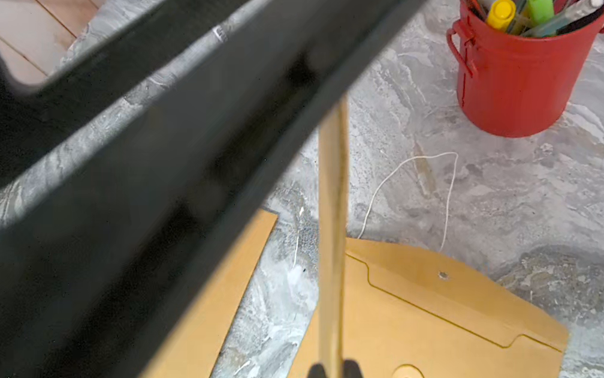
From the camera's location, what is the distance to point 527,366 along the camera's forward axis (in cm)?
26.7

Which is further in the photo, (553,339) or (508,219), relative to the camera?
(508,219)

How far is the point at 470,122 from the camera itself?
0.346 metres

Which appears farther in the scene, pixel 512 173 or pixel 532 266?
pixel 512 173

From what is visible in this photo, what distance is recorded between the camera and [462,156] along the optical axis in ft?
1.110

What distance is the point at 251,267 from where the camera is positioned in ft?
1.190

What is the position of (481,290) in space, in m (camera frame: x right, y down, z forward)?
(0.133, 0.069, 0.292)

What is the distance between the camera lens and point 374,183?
35.6 centimetres

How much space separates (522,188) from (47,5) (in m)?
0.620

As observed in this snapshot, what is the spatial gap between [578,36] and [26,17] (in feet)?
2.059

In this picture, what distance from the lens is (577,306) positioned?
0.273 m

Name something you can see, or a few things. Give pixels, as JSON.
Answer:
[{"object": "thin strip", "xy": [332, 176]}]

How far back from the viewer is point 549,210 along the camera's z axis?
0.300 metres

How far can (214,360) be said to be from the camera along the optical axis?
1.131ft

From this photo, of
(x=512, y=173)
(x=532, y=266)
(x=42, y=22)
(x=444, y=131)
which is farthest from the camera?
(x=42, y=22)

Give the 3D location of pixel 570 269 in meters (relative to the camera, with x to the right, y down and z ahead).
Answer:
(0.196, 0.054, 0.282)

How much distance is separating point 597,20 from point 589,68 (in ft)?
0.411

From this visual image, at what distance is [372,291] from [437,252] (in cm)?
5.9
